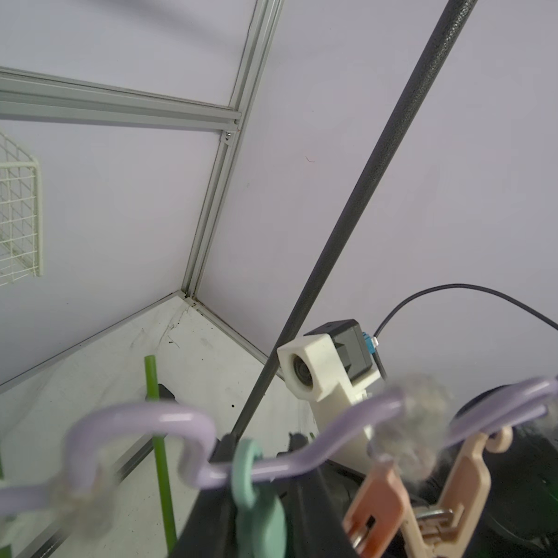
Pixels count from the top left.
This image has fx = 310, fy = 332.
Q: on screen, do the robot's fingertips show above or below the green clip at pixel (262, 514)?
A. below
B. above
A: B
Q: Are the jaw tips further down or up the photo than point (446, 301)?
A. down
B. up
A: A
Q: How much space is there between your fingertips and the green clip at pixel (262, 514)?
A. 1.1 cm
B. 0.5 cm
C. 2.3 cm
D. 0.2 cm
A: C
